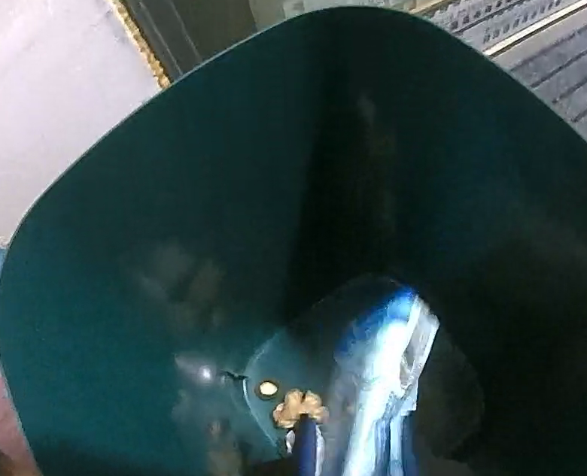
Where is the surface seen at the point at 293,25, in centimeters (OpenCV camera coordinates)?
(-0.2, -9.4, 18.9)

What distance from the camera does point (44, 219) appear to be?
7.03 inches

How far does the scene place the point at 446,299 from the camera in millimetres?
328

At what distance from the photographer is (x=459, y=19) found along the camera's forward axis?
1.340 feet

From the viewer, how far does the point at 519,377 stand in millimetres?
272

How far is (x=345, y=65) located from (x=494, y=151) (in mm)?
81

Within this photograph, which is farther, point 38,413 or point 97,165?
point 97,165

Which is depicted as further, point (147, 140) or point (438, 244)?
point (438, 244)

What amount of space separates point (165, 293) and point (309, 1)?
0.755ft

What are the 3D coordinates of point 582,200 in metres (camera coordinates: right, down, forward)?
(0.110, -0.018, 0.153)

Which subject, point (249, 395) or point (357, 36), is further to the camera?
point (249, 395)

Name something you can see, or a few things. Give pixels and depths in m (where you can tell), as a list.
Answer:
- teal bin (118, 218): 0.213 m
- blue wrapper (381, 399)

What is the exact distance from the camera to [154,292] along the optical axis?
267 millimetres

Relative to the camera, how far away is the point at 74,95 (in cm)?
21.4

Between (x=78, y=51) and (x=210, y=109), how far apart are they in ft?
0.255

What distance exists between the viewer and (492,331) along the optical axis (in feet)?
0.938

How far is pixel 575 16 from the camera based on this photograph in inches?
19.63

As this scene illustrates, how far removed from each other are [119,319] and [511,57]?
1.688 ft
